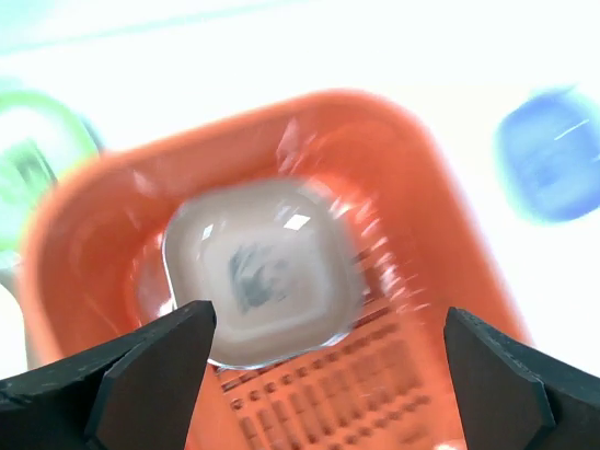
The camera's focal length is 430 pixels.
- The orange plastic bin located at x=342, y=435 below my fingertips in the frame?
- Yes.
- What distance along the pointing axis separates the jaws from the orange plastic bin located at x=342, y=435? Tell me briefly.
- Something like 0.054m.
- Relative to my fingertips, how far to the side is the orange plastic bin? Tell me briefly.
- Roughly 0.004m to the right.
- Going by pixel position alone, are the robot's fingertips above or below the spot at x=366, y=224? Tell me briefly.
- The robot's fingertips appear below the spot at x=366, y=224 in the picture.
